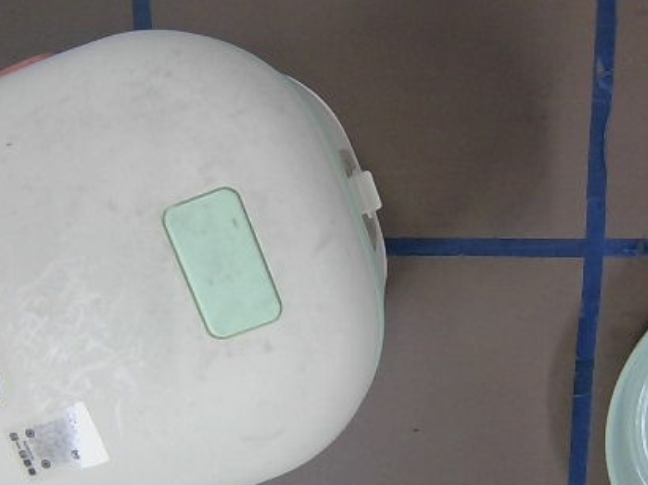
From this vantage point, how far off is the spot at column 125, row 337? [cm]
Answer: That's 23.9 cm.
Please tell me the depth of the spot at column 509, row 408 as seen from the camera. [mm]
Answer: Roughly 418 mm.
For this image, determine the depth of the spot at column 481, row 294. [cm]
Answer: That's 40.9 cm.
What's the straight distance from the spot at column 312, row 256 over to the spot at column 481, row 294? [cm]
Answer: 20.0 cm
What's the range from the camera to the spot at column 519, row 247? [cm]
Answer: It's about 40.2 cm away.
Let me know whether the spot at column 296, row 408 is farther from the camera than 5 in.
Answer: yes
